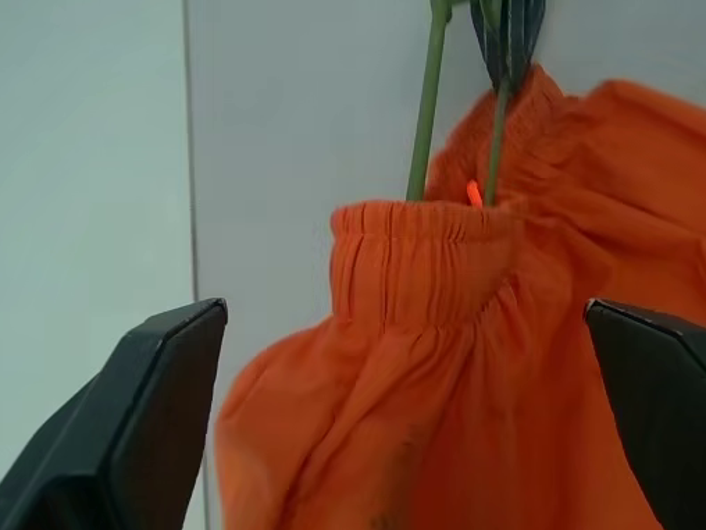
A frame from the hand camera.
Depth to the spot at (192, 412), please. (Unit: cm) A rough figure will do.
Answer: 8
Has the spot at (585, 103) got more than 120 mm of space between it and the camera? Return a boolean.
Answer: true
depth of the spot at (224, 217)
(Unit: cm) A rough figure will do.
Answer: 36
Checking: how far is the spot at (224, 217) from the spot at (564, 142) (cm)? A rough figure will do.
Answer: 21
